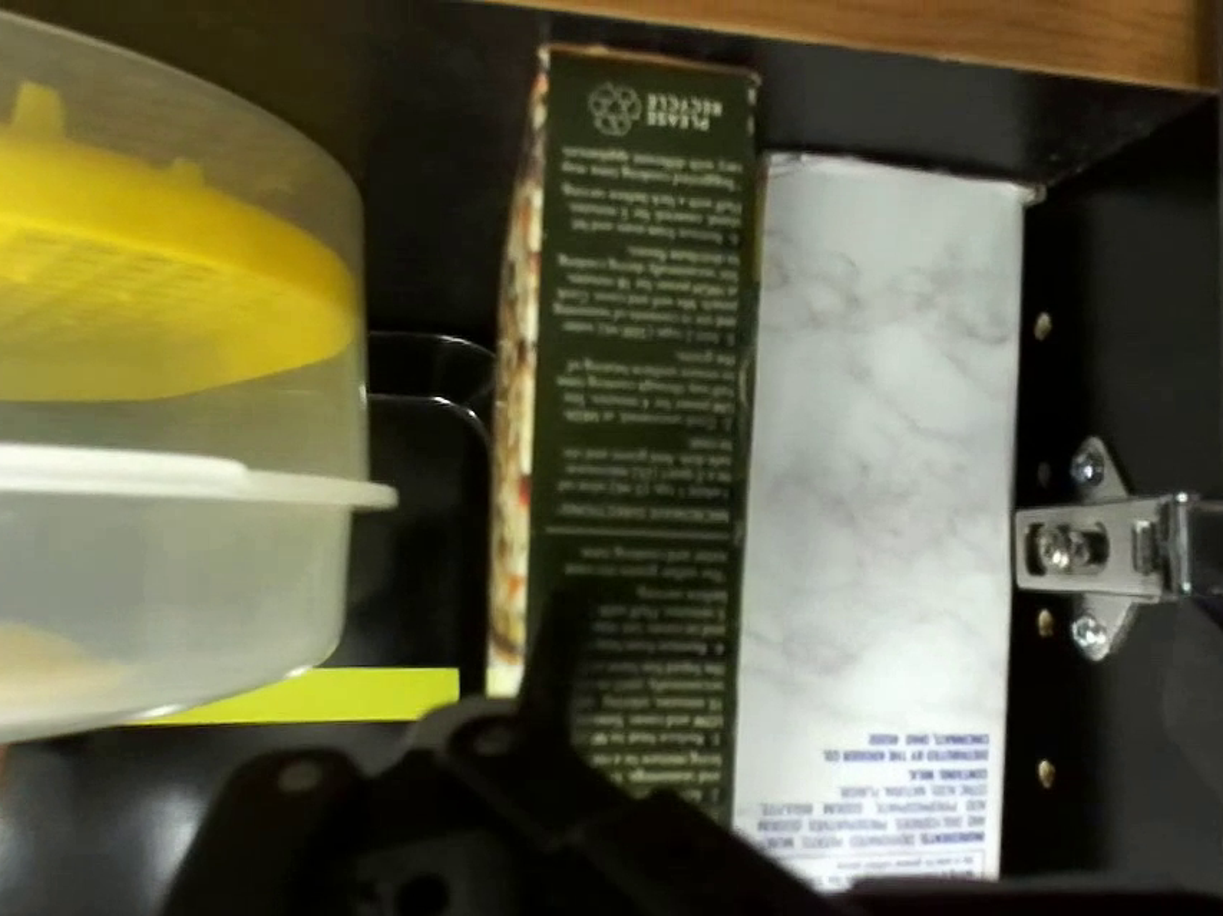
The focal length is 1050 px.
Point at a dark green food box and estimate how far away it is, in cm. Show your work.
Position in the image: (648, 416)
Edges: (533, 430), (748, 437)
Span in the image = √((748 − 533)² + (437 − 430)²) = 215 px
Actual span ≈ 3.5 cm
Distance = focal length × actual span ÷ span in the image = 1050 × 3.5 ÷ 215 = 17.1 cm
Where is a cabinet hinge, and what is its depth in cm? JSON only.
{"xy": [1093, 551], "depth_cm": 17.8}
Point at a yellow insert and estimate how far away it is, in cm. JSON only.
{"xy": [60, 287], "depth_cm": 16.7}
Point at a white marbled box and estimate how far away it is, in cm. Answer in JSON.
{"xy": [886, 429], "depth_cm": 20.3}
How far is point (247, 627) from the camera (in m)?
0.20
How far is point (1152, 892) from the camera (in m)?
0.10
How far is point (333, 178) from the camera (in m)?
0.22
